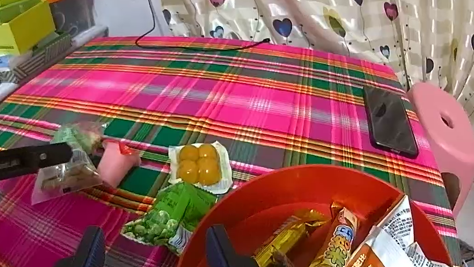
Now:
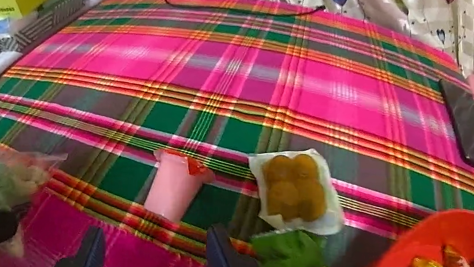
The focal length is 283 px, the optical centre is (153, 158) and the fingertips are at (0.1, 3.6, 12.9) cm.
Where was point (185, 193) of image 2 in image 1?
[120, 167]
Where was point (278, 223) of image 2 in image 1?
[180, 184]
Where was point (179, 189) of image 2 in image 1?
[116, 164]
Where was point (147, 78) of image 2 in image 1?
[111, 102]
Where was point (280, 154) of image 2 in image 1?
[190, 145]
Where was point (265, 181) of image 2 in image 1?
[177, 162]
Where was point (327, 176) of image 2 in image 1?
[226, 159]
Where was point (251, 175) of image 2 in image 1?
[169, 160]
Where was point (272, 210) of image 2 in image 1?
[177, 178]
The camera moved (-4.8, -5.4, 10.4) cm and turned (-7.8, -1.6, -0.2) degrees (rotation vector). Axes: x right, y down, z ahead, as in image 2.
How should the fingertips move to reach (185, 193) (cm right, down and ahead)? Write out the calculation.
Match in image 1: (120, 167)
Lens distortion: small
With the camera's turn undone = (120, 167) rotated by (7.8, 1.6, 0.2) degrees = (128, 128)
Disparity in y = 128 - 193 = -65 px
Pixels from centre = 128 - 158 = -30 px
Depth = (focal length * move down - pixels from centre * move ahead) / disparity = (283 * (-5.4) - (-30) * 10.4) / (-65) = (-1528.2 - (-312)) / (-65) = -1216.2 / (-65) = 18.7 cm
Right of the camera = (x - centre x) * depth / focal length = (185 - 153) * 18.7 / 283 = 2.1 cm
Down from the camera = (y - centre y) * depth / focal length = (193 - 158) * 18.7 / 283 = 2.3 cm
From the fingertips = (right, down, depth) - fingertips = (2.1, 2.3, 18.7) - (0.1, 3.6, 12.9) = (2.0, -1.3, 5.8) cm
If I closed now, would that point be between the fingertips? no
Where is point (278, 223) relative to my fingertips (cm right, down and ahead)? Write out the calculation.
Match in image 1: (180, 184)
Lens distortion: too large to triangulate
Depth by eye ~ 16.8 cm
Right of the camera ~ 8.1 cm
Down from the camera ~ 4.2 cm
From the fingertips = (right, down, depth) - fingertips = (8.1, 4.2, 16.8) - (0.1, 3.6, 12.9) = (8.0, 0.6, 3.9) cm
If I closed now, would that point be between the fingertips? no
